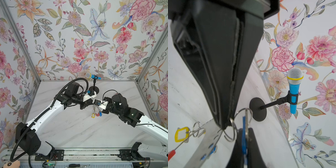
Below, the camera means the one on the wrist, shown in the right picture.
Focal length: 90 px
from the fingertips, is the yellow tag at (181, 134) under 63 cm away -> Yes.
